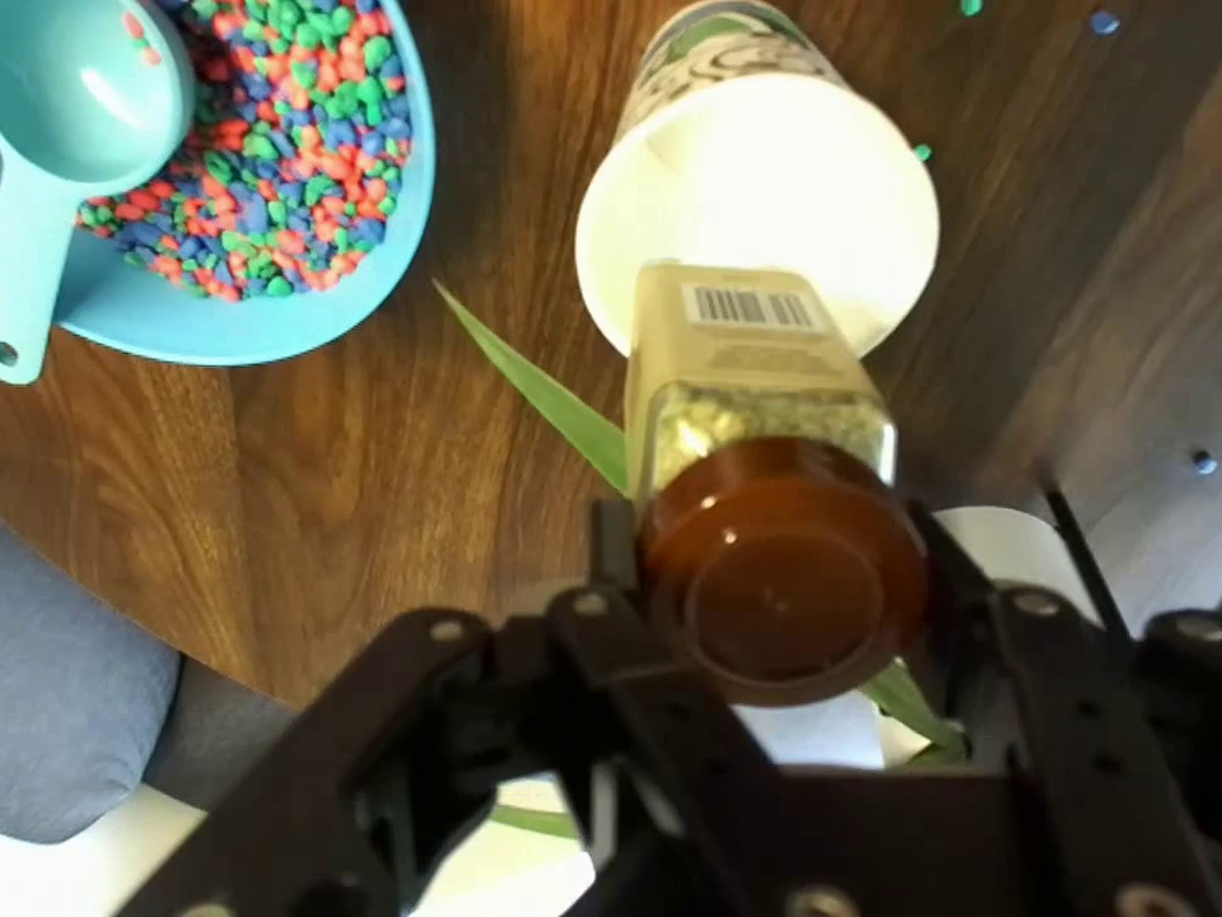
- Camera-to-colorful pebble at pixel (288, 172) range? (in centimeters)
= 30.0
